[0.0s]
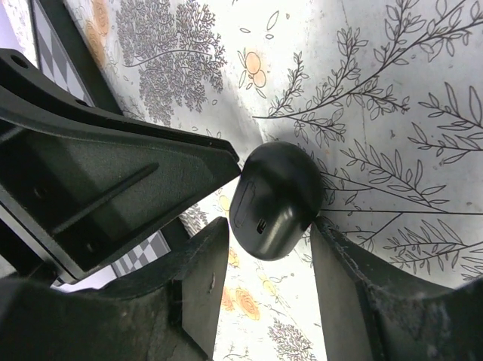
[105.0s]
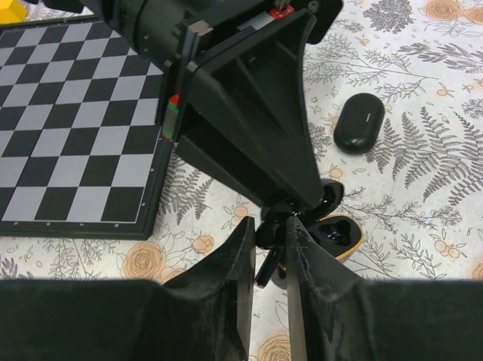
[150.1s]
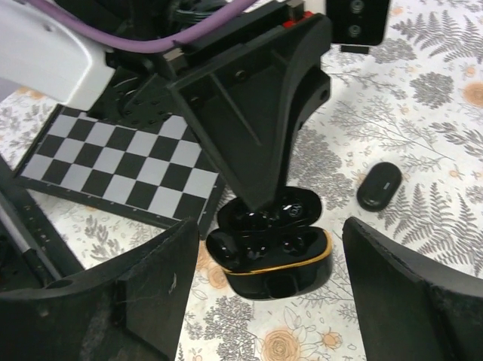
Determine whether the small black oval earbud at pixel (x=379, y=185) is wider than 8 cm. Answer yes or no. no
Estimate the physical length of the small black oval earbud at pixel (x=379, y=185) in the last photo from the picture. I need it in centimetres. 6.6
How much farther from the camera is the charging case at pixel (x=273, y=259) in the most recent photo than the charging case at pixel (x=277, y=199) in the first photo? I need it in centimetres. 2.2
